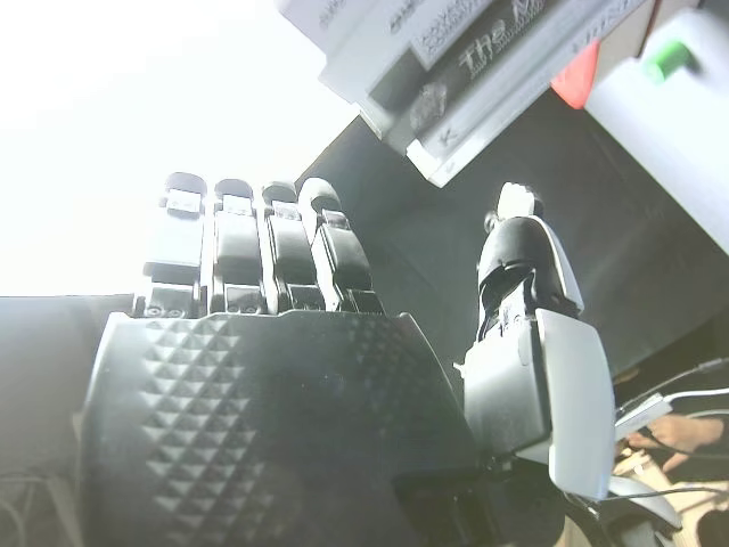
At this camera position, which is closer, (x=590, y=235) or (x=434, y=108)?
(x=434, y=108)

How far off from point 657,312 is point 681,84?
0.606 meters

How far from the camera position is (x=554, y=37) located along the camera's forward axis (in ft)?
0.636

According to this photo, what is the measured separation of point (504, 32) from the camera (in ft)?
0.577

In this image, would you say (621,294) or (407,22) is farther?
(621,294)

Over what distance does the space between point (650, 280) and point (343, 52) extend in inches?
35.09

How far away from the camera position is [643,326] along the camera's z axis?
2.633 ft

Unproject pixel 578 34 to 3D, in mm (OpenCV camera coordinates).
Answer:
(123, -151, 201)

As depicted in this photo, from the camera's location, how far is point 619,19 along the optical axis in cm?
20.9

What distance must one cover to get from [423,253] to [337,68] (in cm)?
71.6

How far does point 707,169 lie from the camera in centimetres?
42.3

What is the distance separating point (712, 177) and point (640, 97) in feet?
0.448

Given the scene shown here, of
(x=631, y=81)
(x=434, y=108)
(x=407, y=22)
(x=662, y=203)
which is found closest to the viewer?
(x=407, y=22)

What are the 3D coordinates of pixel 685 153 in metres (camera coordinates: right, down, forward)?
(0.409, -0.180, 0.440)

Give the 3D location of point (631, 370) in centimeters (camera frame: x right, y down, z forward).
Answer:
(64.2, 18.7, 85.0)

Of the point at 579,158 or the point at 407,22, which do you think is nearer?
the point at 407,22

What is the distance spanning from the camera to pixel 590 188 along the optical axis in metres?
0.735

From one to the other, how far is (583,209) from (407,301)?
42.8 cm

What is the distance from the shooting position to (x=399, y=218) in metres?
0.828

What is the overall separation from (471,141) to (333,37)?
0.141m

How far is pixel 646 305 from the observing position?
2.582ft

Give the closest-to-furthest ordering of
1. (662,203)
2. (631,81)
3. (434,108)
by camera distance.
(434,108) → (631,81) → (662,203)

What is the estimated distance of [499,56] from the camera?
0.618ft
